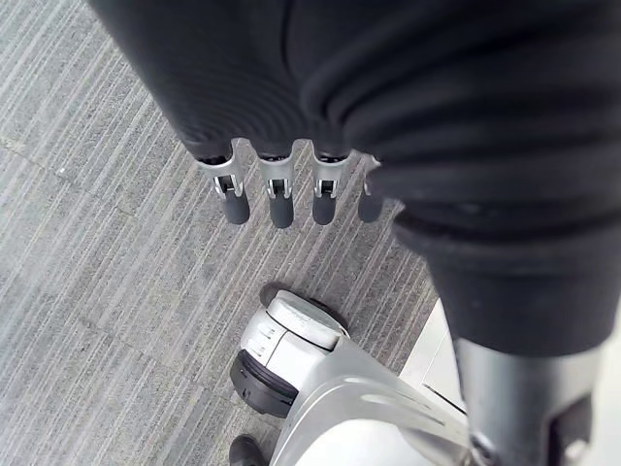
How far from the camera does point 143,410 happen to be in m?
0.589

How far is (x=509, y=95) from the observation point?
0.049 metres

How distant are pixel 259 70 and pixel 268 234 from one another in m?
0.564

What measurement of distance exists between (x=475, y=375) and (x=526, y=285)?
1.50 inches

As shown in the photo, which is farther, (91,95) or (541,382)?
(91,95)

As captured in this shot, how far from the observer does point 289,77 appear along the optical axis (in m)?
0.072

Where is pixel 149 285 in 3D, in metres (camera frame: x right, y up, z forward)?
(-0.351, -0.090, 0.606)

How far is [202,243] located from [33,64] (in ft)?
1.795

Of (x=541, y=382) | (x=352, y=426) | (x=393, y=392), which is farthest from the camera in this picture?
(x=393, y=392)

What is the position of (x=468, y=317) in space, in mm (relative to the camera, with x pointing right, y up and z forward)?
(38, -19, 75)

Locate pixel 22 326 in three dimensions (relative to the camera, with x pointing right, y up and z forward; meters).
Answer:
(-0.603, -0.171, 0.587)

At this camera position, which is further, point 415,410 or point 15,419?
point 15,419

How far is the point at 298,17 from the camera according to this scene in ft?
0.184

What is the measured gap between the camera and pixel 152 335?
23.60 inches

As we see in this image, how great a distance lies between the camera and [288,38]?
0.060 meters

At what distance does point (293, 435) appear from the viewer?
0.201 metres

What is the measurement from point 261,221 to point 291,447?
0.485 m

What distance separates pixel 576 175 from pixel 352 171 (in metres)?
0.608

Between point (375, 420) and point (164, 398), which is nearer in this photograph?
point (375, 420)

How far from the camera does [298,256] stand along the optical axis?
625mm

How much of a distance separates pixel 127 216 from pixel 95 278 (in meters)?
0.140

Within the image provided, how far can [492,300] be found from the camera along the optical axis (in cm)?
6.9

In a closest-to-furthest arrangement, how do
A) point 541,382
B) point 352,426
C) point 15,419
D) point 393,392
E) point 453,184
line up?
point 453,184 → point 541,382 → point 352,426 → point 393,392 → point 15,419
